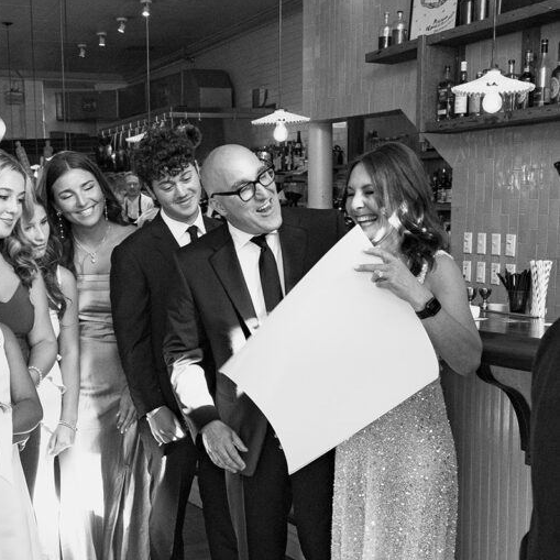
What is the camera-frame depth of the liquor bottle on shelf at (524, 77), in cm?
543.4
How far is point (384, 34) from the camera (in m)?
6.516
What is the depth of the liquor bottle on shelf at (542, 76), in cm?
532.4
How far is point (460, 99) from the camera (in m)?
5.828
